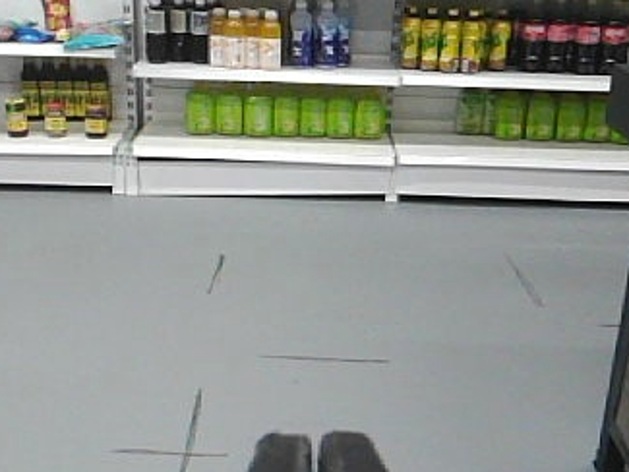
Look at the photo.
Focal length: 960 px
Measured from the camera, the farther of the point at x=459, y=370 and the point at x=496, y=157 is the point at x=496, y=157.
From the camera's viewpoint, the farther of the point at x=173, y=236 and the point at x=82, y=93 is the point at x=82, y=93.
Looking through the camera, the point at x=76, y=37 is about 3.15 m away.
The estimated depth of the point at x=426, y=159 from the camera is 3.19 m.
